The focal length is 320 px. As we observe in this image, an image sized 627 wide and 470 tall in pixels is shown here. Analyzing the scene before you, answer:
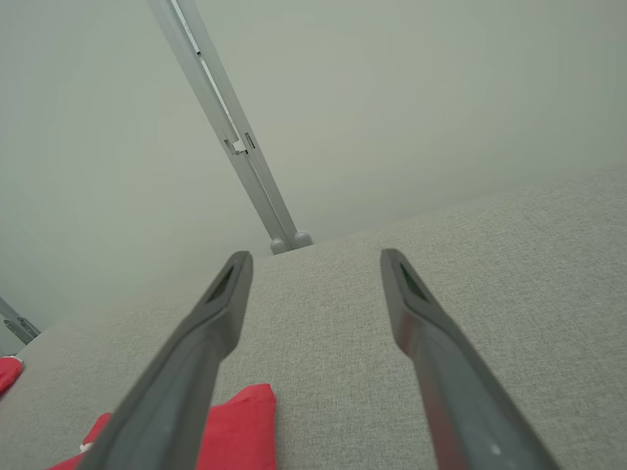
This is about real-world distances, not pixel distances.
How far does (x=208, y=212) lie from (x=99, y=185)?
0.927ft

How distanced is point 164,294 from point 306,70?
477 mm

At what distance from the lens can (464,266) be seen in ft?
1.060

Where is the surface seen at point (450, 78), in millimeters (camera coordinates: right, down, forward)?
(253, -288, 591)

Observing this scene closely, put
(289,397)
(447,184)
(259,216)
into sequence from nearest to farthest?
(289,397) < (447,184) < (259,216)

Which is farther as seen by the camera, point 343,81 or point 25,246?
point 25,246

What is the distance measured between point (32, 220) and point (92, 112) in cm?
41.2

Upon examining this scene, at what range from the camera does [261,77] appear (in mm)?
622

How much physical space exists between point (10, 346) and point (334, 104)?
53.62 inches

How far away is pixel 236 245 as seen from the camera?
2.754 feet

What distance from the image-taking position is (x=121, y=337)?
438 mm

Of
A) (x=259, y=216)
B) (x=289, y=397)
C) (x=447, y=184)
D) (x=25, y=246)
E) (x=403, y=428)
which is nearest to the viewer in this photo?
(x=403, y=428)

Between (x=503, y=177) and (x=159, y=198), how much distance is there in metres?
0.786

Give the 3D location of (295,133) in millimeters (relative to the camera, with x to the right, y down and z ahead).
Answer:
(-36, -213, 672)

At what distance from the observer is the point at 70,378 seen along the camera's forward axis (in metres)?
0.395

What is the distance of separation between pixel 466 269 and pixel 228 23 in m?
0.585

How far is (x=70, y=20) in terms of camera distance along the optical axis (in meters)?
0.594

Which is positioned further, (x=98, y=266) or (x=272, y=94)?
(x=98, y=266)

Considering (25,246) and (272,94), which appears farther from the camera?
(25,246)

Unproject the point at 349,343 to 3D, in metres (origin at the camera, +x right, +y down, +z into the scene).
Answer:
(0.032, 0.097, 0.289)

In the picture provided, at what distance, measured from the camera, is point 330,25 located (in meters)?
0.566

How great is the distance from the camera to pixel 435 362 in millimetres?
72

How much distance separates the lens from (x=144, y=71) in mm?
634
